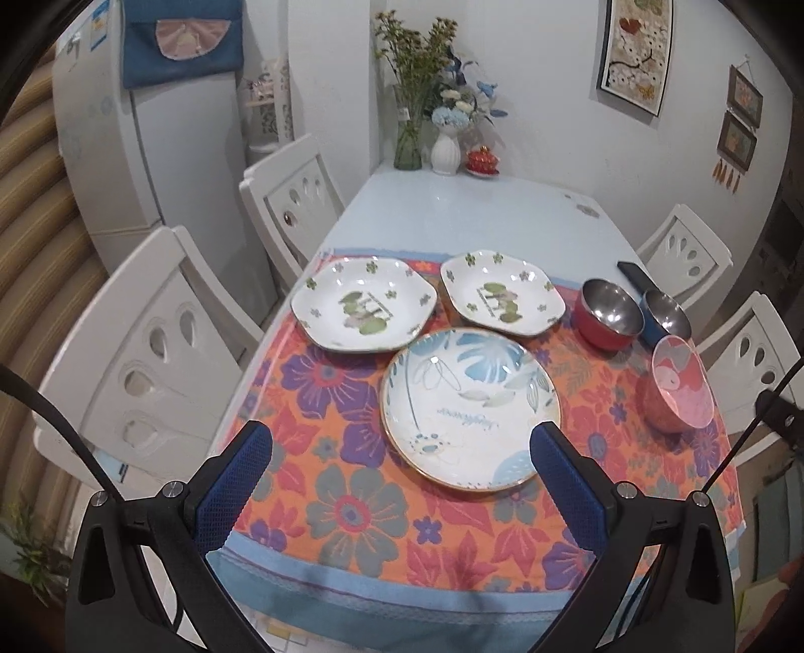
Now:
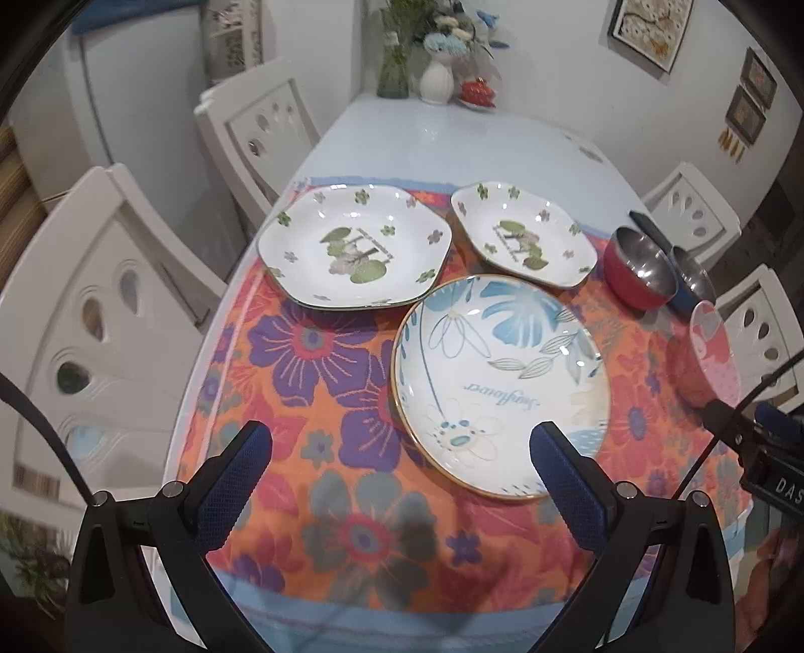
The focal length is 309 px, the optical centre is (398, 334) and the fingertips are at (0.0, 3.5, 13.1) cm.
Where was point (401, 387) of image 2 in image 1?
[388, 409]
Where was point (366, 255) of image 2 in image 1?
[372, 314]
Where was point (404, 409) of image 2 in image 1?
[388, 424]
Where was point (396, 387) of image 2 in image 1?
[383, 409]
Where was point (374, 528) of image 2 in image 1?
[359, 507]
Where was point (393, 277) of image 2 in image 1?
[391, 330]
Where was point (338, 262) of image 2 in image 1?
[351, 318]
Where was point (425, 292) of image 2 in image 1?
[411, 340]
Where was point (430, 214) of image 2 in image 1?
[423, 282]
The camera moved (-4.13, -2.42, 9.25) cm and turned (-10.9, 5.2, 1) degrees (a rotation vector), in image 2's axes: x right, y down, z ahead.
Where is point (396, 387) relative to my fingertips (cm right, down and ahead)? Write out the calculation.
In image 1: (383, 409)
Lens distortion: small
Corrected for the turn = (383, 409) rotated by (10.9, -5.2, -1) degrees = (356, 350)
Shift in x = 356 - 396 = -40 px
Pixels from centre = 356 - 398 = -42 px
Depth = (focal length * move right - pixels from centre * move ahead) / shift = (309 * (-4.13) - (-42) * 9.25) / (-40) = (-1276.17 - (-388.5)) / (-40) = -887.67 / (-40) = 22.2 cm
Right of the camera = (x - centre x) * depth / focal length = (396 - 398) * 22.2 / 309 = -0.1 cm
Down from the camera = (y - centre y) * depth / focal length = (387 - 334) * 22.2 / 309 = 3.8 cm
From the fingertips = (right, down, depth) - fingertips = (-0.1, 3.8, 22.2) - (0.0, 3.5, 13.1) = (-0.1, 0.3, 9.1) cm
Between the fingers? no
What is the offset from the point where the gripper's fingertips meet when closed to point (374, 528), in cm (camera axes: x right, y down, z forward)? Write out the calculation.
In image 1: (359, 507)
Lens distortion: large, but it has little effect on this depth
Corrected for the turn = (359, 507) rotated by (10.9, -5.2, -1) degrees = (337, 439)
Shift in y = 439 - 528 = -89 px
Pixels from centre = 439 - 334 = 105 px
Depth = (focal length * move down - pixels from centre * move ahead) / shift = (309 * (-2.42) - 105 * 9.25) / (-89) = (-747.78 - 971.25) / (-89) = -1719.03 / (-89) = 19.3 cm
Right of the camera: about -1.8 cm
Down from the camera: about 14.2 cm
From the fingertips = (right, down, depth) - fingertips = (-1.8, 14.2, 19.3) - (0.0, 3.5, 13.1) = (-1.8, 10.7, 6.2) cm
Between the fingers? no
